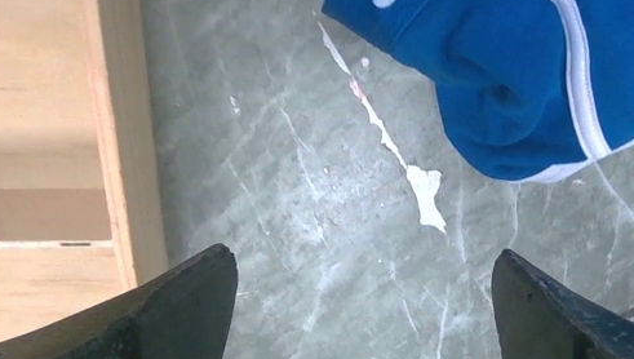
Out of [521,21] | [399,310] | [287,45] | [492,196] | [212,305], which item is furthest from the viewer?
[399,310]

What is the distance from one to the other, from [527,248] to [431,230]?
53 mm

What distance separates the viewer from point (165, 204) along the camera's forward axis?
263 millimetres

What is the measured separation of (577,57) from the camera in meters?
0.18

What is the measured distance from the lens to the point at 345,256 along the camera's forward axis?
10.82 inches

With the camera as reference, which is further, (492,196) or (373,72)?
(492,196)

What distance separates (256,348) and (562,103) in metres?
0.20

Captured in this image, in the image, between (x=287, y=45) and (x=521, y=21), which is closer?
(x=521, y=21)

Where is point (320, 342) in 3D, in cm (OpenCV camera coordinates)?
(0.3, 8.6, 29.4)

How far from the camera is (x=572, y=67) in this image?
0.18 meters

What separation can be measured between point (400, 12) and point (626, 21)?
0.08 m

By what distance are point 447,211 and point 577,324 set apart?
0.18 m

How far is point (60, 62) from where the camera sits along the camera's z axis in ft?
0.77

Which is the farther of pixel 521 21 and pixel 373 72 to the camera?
pixel 373 72

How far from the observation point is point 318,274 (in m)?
0.28

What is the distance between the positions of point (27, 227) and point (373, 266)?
150 mm

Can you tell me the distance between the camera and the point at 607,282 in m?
0.28

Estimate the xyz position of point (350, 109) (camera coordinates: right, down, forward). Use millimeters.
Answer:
(16, -31, 247)

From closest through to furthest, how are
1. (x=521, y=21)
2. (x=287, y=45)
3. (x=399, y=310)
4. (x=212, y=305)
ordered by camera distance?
(x=212, y=305) < (x=521, y=21) < (x=287, y=45) < (x=399, y=310)

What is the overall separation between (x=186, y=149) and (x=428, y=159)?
0.11m

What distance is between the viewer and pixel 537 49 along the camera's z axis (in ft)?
0.57

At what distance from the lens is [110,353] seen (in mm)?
85

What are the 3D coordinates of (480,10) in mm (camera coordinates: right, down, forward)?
(52, -54, 173)
